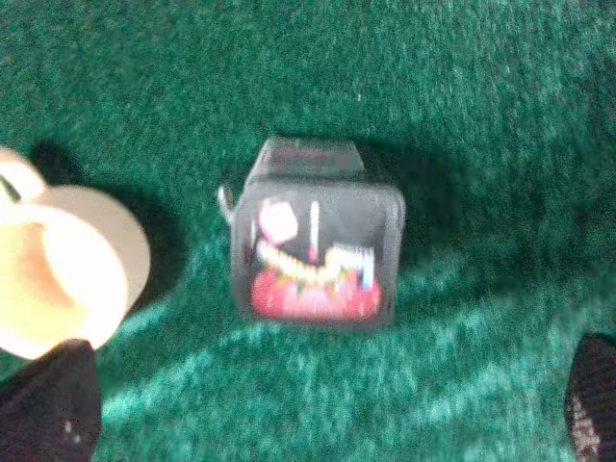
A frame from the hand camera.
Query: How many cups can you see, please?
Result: Just one cup.
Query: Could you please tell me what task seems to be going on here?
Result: The gripper seems to be approaching the object in the middle, perhaps to pick it up.
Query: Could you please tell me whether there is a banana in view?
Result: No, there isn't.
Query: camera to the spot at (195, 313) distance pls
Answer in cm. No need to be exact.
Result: 25
